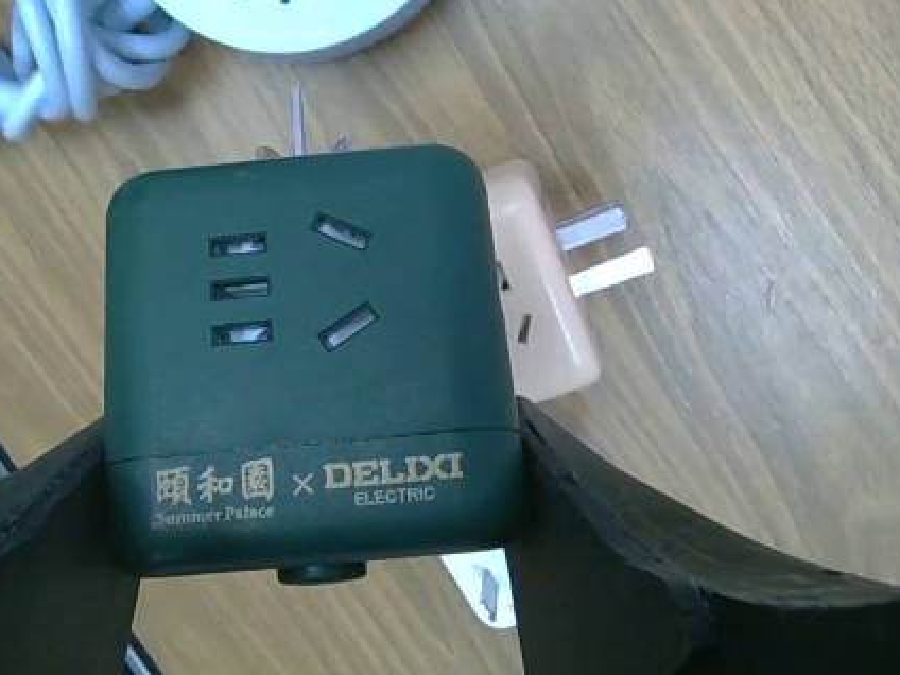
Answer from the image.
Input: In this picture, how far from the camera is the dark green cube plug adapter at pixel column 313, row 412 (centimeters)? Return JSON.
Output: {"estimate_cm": 11.2}
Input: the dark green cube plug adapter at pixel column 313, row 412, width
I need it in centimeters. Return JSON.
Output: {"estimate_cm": 5.5}
